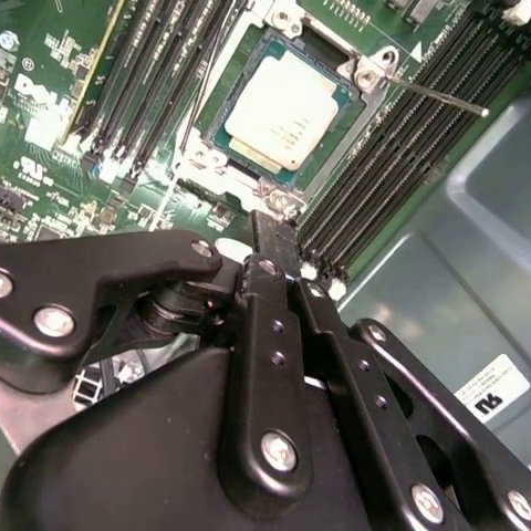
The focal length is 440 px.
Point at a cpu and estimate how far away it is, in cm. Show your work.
Pixel: (284, 105)
Edges: (258, 153), (311, 67)
Apparent span = √((311 - 258)² + (153 - 67)²) = 101 px
Actual span ≈ 4.4 cm
Distance = focal length · actual span / apparent span = 440 · 4.4 / 101 = 19.2 cm
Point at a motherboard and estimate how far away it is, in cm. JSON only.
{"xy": [48, 133], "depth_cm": 21.3}
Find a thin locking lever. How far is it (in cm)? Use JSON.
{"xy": [434, 93], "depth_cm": 16.1}
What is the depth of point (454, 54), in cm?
19.5
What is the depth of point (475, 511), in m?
0.082
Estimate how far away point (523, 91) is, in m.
0.205
